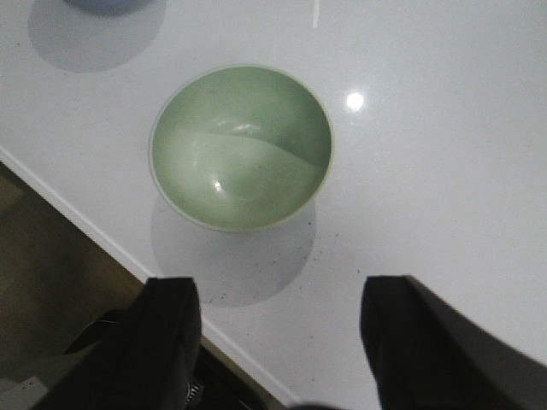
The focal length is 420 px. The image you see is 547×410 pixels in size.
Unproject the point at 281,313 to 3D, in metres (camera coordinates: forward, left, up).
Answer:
(0.320, -0.008, -0.090)

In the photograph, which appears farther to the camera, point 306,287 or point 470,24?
point 470,24

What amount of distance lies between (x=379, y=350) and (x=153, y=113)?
0.331 meters

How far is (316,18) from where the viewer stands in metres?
0.408

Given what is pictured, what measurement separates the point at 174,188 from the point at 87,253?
992 millimetres

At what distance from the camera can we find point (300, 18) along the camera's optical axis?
1.340 feet

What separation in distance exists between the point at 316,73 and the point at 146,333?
33.8 centimetres

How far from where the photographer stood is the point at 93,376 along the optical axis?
7.7 cm

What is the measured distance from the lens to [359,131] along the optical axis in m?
0.367

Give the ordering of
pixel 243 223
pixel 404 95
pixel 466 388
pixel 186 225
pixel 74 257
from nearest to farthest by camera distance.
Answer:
1. pixel 466 388
2. pixel 243 223
3. pixel 186 225
4. pixel 404 95
5. pixel 74 257

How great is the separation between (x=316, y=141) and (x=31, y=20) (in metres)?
0.318

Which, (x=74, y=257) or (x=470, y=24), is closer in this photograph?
(x=470, y=24)

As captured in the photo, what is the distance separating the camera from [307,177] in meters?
0.333

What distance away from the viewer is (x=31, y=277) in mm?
1168

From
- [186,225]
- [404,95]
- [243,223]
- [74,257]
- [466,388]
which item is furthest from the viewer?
[74,257]

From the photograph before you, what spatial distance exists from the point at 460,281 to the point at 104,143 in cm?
31.5

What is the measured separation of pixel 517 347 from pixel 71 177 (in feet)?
1.235

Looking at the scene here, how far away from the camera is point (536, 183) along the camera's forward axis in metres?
0.347

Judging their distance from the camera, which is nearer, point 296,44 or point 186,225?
point 186,225

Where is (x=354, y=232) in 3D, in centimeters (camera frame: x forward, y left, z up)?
(33.8, -6.7, -3.0)

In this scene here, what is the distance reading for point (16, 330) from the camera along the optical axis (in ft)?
3.682

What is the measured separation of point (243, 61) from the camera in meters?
0.394

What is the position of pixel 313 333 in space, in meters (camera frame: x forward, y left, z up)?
(0.315, -0.032, -0.103)
